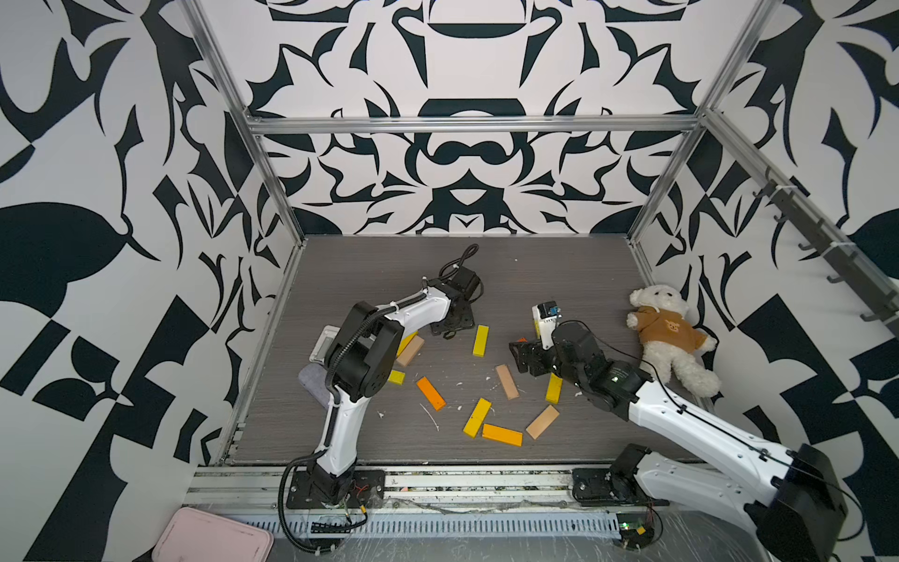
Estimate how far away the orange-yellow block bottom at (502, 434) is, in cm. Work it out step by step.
Actual span ≈ 9.3 cm
Endpoints: (483, 429), (522, 439)
Span in pixels = √((522 - 483)² + (439 - 429)²) = 40 px
Focal length ≈ 350 px
Distance = focal length × actual span / span in pixels = 350 × 9.3 / 40 = 81.4 cm
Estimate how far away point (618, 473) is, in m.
0.673
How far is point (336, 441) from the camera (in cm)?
60.3
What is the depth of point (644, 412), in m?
0.527
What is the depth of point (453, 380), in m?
0.915
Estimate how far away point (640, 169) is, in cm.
106.8
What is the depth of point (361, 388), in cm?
53.8
